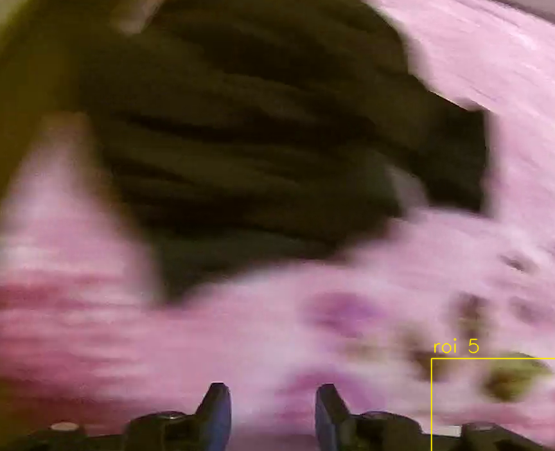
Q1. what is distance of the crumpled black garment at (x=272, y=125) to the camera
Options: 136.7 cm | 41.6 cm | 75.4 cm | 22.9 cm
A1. 41.6 cm

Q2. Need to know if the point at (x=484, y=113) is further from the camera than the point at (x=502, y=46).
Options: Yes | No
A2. No

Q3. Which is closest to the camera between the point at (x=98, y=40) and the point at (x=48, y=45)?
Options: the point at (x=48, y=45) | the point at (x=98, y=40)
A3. the point at (x=98, y=40)

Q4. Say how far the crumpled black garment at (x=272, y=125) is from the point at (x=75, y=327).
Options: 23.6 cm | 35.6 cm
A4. 23.6 cm

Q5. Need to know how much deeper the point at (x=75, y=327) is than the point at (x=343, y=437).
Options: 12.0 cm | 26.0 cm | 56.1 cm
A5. 26.0 cm

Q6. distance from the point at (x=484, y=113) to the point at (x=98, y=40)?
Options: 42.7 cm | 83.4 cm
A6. 42.7 cm

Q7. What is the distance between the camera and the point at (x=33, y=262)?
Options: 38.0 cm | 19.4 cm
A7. 38.0 cm

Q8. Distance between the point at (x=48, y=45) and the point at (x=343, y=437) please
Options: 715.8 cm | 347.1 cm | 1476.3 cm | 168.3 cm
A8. 168.3 cm

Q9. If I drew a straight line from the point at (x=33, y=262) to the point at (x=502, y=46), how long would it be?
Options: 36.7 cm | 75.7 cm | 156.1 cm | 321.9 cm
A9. 75.7 cm

